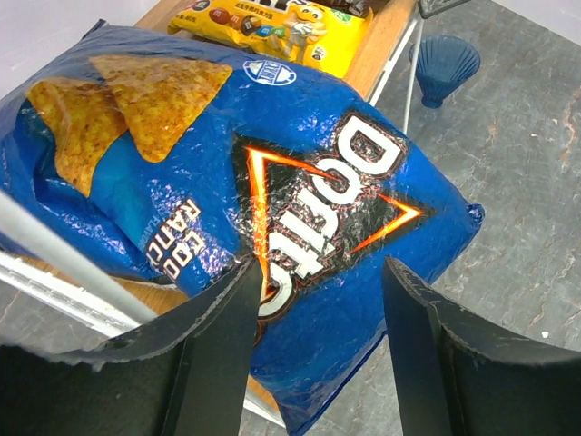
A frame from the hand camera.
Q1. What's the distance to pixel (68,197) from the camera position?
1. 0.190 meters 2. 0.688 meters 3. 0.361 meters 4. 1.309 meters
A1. 1

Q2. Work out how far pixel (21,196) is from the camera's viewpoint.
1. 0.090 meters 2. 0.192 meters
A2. 2

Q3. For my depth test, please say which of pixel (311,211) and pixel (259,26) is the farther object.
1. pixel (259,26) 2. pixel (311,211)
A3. 1

